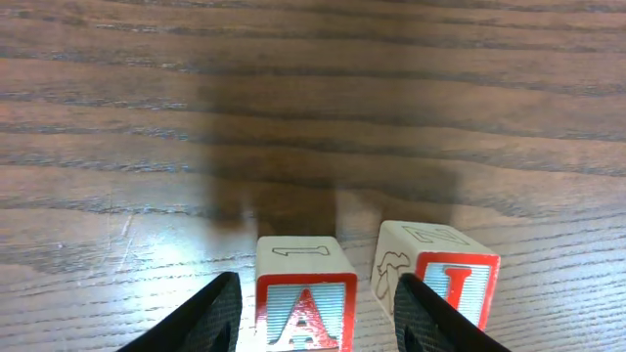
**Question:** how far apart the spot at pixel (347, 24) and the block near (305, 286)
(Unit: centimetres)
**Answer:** About 8.6 centimetres

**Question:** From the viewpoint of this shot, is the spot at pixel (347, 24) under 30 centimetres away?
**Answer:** Yes

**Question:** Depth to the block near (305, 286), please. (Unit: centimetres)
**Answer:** About 9.0 centimetres

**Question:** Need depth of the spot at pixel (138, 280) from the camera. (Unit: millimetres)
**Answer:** About 112 millimetres

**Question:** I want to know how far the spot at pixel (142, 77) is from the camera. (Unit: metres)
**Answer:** About 0.101 metres

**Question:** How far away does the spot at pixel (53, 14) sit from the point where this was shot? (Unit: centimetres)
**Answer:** About 9.4 centimetres

